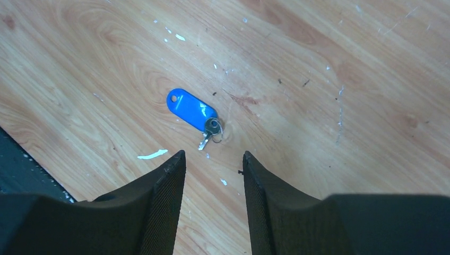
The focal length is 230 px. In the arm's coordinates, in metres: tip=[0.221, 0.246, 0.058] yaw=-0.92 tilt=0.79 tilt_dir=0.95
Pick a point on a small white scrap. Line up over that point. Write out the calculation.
Small white scrap: pixel (161, 151)
Going straight down, the gripper lands at: (229, 144)
Gap right in the picture ≈ -0.065 m
Gap up in the picture ≈ -0.011 m
Picture right, in the arm's axes = (cos(yaw), sin(yaw)) = (cos(-0.92), sin(-0.92)) = (0.606, -0.796)
Picture up, in the arm's axes = (-sin(yaw), cos(yaw)) = (0.796, 0.606)
Move = gap right * picture right + gap up * picture up = -0.065 * (0.606, -0.796) + (-0.011) * (0.796, 0.606) = (-0.048, 0.045) m
New position = tip + move = (0.221, 0.246) + (-0.048, 0.045) = (0.173, 0.291) m
Length of the move = sqrt((-0.048)^2 + 0.045^2) = 0.066 m
Lined up to begin with (within 0.02 m)? 0.066 >= 0.02, so no
